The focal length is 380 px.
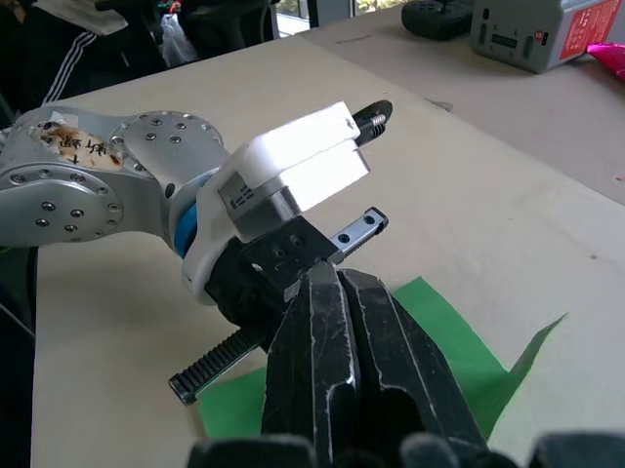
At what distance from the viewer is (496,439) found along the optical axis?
0.173 meters

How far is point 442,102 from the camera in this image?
0.389 metres

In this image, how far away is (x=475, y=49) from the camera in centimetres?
46.2

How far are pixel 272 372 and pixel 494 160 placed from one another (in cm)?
29.9

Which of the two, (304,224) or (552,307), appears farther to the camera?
(552,307)

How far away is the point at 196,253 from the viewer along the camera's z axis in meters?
0.153

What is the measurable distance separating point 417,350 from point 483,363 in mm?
155

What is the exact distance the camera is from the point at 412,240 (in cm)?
26.4

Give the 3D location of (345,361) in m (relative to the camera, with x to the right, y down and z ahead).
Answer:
(0.005, 0.021, 0.061)

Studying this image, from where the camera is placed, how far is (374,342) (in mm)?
65

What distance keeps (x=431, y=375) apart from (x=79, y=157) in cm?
17.8

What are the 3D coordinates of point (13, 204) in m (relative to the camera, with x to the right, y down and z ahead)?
(-0.134, -0.013, 0.169)

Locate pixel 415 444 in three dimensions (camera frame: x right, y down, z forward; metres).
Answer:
(0.014, 0.028, 0.050)

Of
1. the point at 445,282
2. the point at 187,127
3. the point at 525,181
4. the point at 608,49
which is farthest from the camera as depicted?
the point at 608,49

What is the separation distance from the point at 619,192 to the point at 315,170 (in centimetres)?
26.1

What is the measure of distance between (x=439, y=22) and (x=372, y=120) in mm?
452

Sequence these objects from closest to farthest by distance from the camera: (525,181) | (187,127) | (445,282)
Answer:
(187,127), (445,282), (525,181)

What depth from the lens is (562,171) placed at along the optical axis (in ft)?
0.938

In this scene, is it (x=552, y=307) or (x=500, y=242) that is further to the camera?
(x=500, y=242)

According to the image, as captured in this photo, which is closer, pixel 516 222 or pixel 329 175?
pixel 329 175

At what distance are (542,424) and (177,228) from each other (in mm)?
192

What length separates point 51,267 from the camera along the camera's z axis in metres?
0.288

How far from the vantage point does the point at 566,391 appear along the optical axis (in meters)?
0.184
